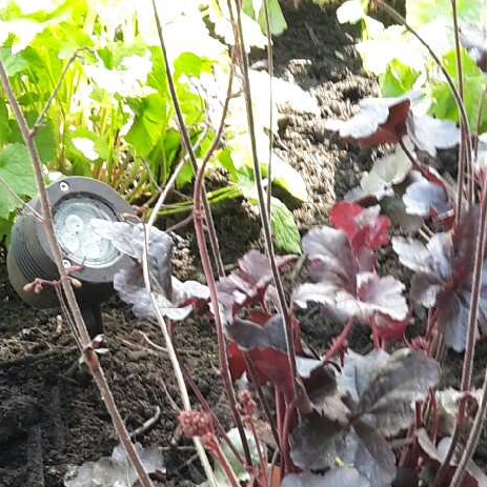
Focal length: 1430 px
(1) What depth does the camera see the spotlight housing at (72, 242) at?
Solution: Approximately 1045 millimetres
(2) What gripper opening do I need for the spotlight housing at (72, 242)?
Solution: Approximately 85 millimetres
